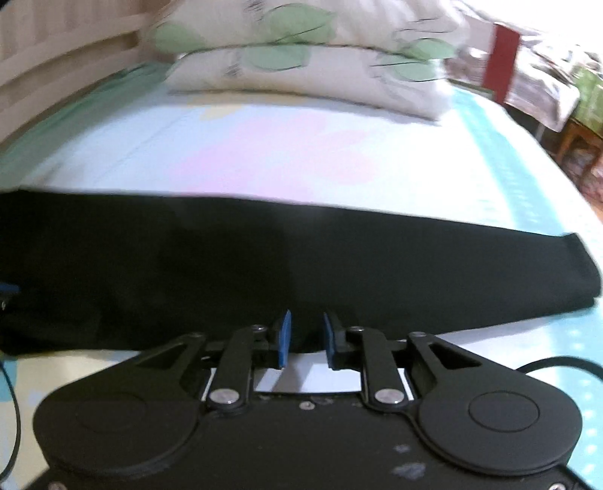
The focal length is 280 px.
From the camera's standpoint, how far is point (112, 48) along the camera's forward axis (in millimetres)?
595

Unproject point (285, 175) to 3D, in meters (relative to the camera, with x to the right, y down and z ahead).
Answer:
(-0.024, -0.084, 0.300)

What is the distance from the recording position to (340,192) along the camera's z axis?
284 mm

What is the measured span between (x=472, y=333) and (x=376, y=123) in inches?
14.36

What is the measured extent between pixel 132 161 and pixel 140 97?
14.84 inches

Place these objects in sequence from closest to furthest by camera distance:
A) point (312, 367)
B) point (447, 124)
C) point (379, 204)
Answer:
point (312, 367) < point (379, 204) < point (447, 124)

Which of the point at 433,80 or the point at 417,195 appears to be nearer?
the point at 417,195

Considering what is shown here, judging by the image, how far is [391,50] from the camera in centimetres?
38.9

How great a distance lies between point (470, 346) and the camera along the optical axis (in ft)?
0.53

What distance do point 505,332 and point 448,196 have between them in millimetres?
174

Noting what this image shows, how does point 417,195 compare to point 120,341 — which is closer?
point 120,341

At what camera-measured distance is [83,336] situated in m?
0.15

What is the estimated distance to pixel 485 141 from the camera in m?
0.43

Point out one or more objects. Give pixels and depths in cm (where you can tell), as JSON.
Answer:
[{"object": "leaf-print pillow", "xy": [301, 63], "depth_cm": 42.2}, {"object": "black cable", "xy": [557, 362]}]

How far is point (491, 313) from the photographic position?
0.539 ft

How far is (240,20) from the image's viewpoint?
0.37 metres

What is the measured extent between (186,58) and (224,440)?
650 millimetres

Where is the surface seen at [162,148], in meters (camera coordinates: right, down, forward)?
(-0.205, -0.149, 0.347)
